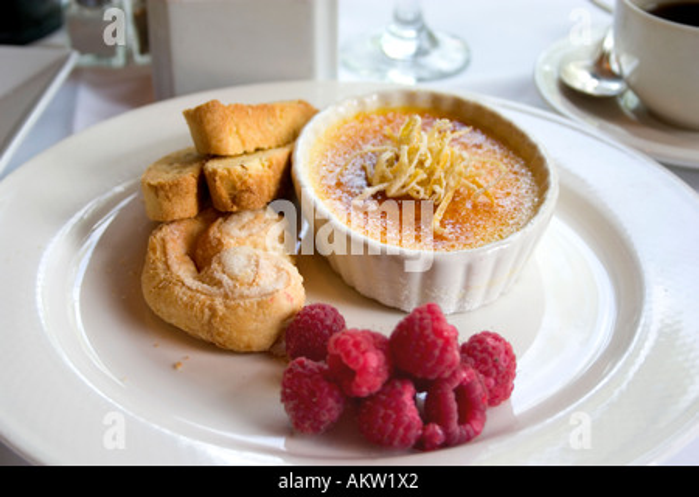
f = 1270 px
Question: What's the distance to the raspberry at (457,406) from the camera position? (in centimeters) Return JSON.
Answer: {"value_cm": 42.0}

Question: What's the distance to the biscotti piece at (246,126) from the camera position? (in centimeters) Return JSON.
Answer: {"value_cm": 50.0}

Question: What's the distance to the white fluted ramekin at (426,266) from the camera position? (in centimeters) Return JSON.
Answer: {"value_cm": 46.7}

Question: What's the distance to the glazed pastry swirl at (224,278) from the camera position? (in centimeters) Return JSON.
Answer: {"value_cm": 45.9}

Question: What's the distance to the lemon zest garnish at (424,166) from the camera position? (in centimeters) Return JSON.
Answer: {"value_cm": 48.9}

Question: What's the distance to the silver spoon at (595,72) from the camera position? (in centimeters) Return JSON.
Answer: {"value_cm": 60.6}

